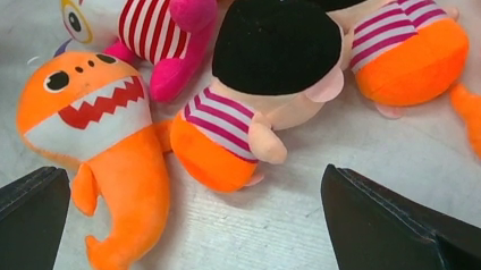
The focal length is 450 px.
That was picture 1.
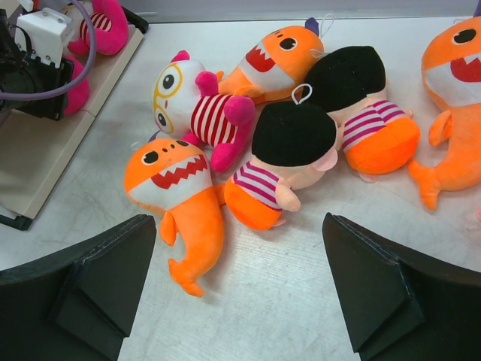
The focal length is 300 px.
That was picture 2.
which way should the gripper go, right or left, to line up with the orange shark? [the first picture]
Left

